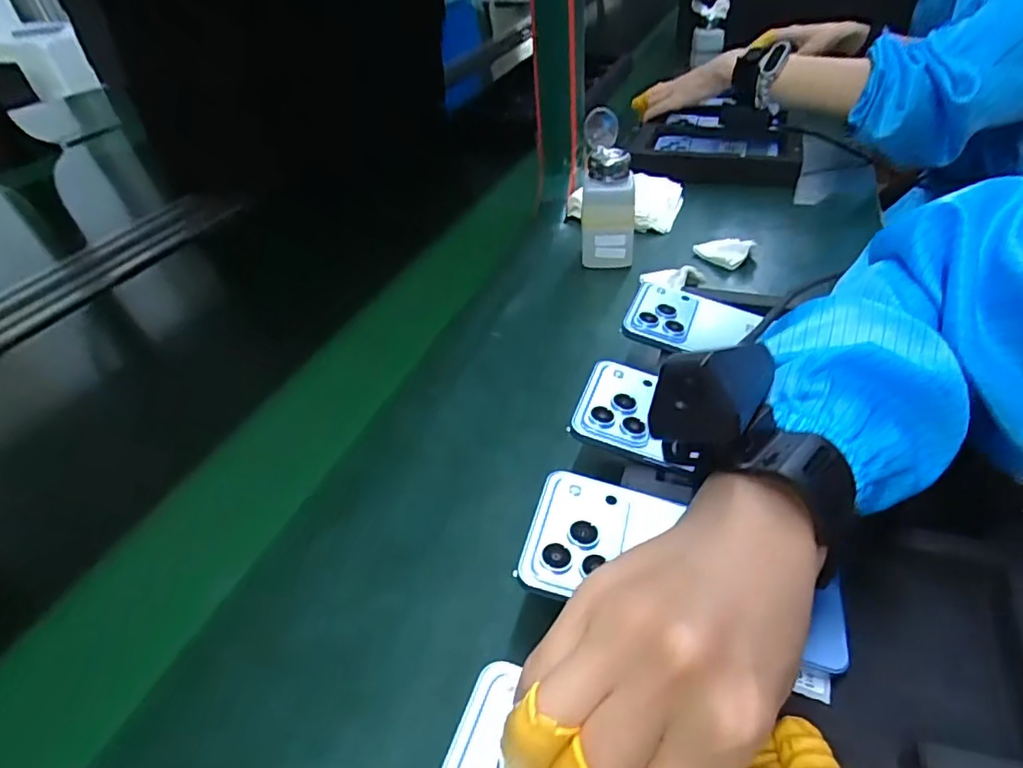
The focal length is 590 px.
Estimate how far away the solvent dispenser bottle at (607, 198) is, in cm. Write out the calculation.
Opposite edges: (608, 108), (607, 269)
Actual size: about 15.7 cm
Size in pixels = sqrt((608 - 607)^2 + (269 - 108)^2) = 161 px
Distance from the camera = focal length * actual size / size in pixels = 590 * 15.7 / 161 = 57.5 cm
